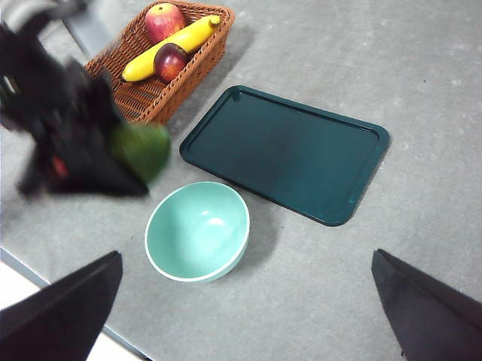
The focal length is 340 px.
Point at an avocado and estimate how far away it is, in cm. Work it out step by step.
Position in the image: (141, 150)
Endpoints: (123, 125), (166, 166)
Size in pixels = √((166 − 123)² + (166 − 125)²) = 59 px
Actual size ≈ 5.3 cm
Distance = focal length × actual size ÷ size in pixels = 340 × 5.3 ÷ 59 = 30.5 cm
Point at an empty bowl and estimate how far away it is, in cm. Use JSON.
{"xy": [197, 231], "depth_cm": 42.6}
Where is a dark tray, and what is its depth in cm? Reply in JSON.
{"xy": [286, 153], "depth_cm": 47.0}
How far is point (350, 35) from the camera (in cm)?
58.0
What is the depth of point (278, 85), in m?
0.549
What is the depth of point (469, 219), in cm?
37.6
